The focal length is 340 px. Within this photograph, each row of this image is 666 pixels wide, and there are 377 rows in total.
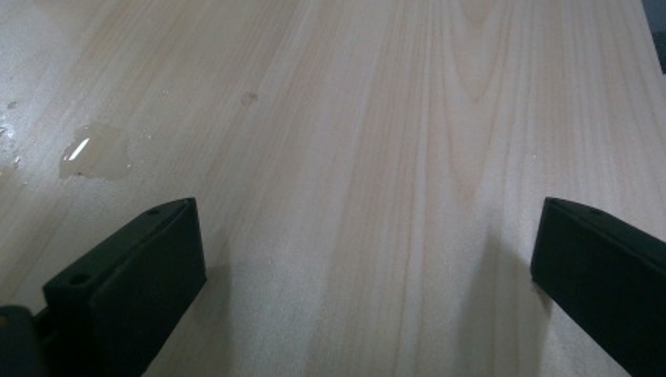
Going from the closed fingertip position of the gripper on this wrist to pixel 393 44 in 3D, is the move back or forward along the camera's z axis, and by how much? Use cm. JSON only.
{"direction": "forward", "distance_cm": 2.5}

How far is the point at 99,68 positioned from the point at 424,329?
14.8 cm

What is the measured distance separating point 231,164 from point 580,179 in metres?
0.11

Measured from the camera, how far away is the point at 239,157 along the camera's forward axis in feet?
0.37

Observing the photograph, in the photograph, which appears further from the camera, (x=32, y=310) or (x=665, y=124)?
(x=665, y=124)

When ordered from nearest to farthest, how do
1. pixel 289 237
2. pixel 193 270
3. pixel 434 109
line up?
pixel 193 270, pixel 289 237, pixel 434 109

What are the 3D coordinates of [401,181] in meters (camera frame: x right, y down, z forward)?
(0.022, -0.002, 0.109)

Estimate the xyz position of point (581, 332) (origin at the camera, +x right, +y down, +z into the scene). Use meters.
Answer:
(0.066, 0.038, 0.088)

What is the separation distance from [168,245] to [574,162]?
0.406ft

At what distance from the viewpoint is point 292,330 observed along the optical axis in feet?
0.29

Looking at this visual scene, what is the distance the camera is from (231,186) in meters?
0.11

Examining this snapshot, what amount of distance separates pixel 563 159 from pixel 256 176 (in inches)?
4.00

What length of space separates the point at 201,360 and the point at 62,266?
0.05m

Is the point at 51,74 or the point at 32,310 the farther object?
the point at 51,74

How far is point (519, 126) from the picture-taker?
0.390 ft

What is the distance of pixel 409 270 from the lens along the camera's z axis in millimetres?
96

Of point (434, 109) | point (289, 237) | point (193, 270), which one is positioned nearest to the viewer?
point (193, 270)

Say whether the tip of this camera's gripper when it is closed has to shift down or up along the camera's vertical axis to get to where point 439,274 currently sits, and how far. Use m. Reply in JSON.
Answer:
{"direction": "down", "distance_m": 0.018}

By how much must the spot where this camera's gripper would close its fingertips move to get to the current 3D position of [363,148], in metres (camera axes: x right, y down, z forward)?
(0.000, -0.020, 0.002)

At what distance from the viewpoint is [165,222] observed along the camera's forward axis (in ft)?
0.23

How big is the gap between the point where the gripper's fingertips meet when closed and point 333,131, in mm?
29

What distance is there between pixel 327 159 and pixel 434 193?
3.6 cm

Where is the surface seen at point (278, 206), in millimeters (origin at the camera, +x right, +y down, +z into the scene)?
(-16, 6, 105)

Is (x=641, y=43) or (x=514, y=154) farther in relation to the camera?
(x=641, y=43)

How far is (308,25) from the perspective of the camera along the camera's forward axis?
14.2 centimetres

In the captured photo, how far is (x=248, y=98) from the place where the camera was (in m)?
0.12

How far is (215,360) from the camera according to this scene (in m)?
0.09
